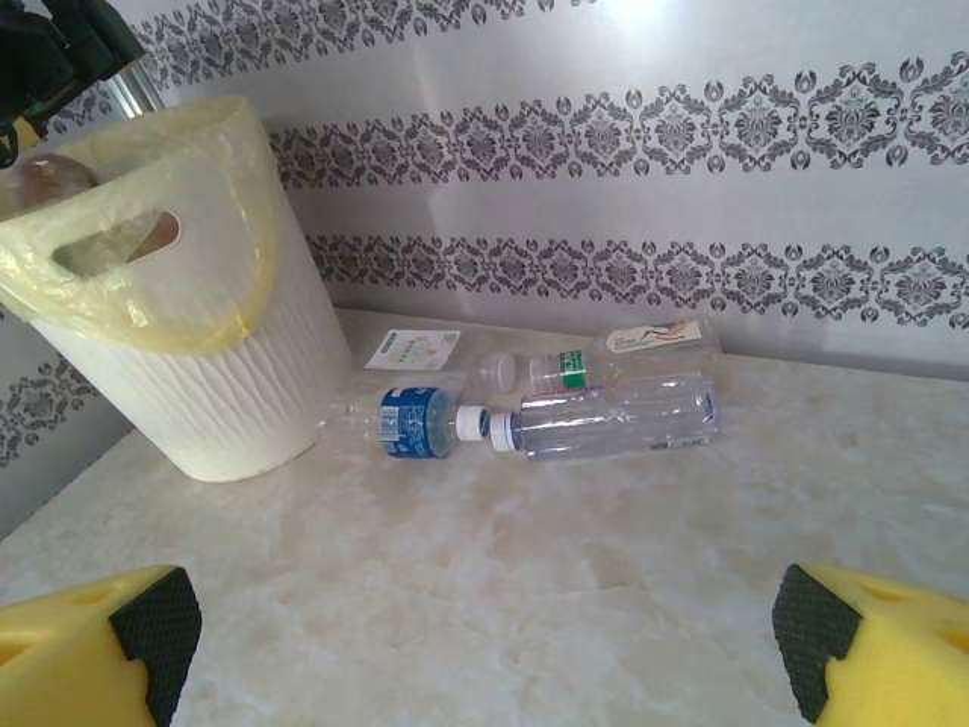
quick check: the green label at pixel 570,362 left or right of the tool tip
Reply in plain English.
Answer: The lateral correction needed for the green label at pixel 570,362 is to the right.
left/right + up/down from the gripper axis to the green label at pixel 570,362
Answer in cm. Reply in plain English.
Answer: To center the green label at pixel 570,362 on the tool axis, the gripper moves 7.6 centimeters right and 15.0 centimeters down.
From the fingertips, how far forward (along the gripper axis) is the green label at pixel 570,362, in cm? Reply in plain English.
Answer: The forward offset of the green label at pixel 570,362 from the gripper's fingertips along the tool axis is 40.7 centimeters.
